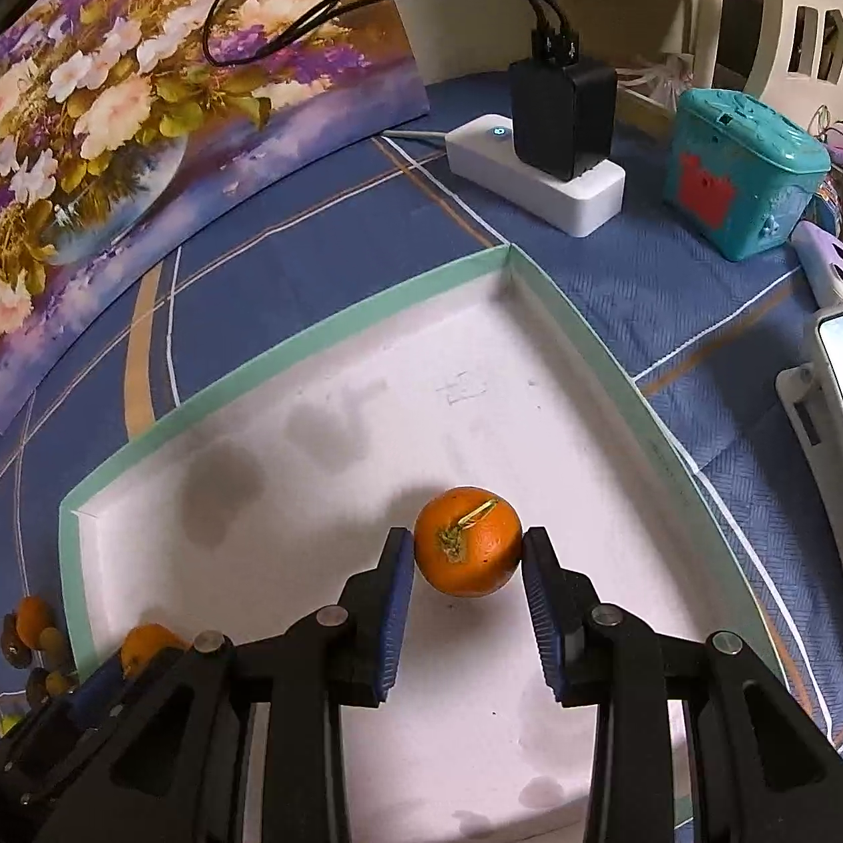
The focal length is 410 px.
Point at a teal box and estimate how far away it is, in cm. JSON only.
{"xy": [745, 172], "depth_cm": 13.6}
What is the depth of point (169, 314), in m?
0.224
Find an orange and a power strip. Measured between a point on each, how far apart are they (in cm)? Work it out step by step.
Orange: at (466, 534), depth ≈ 10.9 cm
Power strip: at (482, 154), depth ≈ 20.6 cm
Difference in the image plane ≈ 19.6 cm
Depth difference = 20.6 - 10.9 = 9.7 cm
Straight-line distance = √(difference in the image plane² + depth difference²) = √(19.6² + 9.7²) = 21.9 cm
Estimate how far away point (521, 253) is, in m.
0.159
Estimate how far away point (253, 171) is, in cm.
25.5
